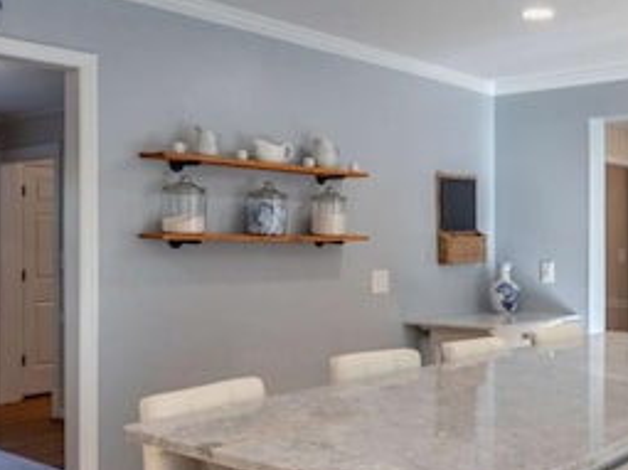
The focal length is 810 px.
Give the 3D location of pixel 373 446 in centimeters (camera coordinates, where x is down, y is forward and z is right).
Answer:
(43, 166, 13)

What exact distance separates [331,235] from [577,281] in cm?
157

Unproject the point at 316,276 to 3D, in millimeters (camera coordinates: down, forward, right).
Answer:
(206, 4044, 32)

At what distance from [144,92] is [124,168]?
32 centimetres

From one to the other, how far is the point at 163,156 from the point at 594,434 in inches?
86.9

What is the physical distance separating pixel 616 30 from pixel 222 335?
228 centimetres

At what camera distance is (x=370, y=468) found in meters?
1.50

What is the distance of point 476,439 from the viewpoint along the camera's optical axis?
65.3 inches

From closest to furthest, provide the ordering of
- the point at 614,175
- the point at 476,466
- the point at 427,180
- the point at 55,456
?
the point at 476,466, the point at 427,180, the point at 55,456, the point at 614,175

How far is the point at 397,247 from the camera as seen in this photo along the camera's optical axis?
4395mm

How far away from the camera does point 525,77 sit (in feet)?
15.4

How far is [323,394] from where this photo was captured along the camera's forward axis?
2239 millimetres

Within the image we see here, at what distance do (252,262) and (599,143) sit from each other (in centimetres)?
213

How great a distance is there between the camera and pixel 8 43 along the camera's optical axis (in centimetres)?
313

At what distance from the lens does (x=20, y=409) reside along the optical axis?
6.97m

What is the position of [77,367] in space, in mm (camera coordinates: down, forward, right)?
(497, 3274, -842)

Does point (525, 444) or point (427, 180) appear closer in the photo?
point (525, 444)

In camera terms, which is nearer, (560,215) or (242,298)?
(242,298)

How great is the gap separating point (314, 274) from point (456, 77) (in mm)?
1541

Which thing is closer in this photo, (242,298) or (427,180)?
(242,298)

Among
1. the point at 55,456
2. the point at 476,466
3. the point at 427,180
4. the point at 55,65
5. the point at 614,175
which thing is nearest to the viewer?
the point at 476,466

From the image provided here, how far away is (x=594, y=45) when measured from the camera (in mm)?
3903

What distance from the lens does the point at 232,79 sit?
12.2ft
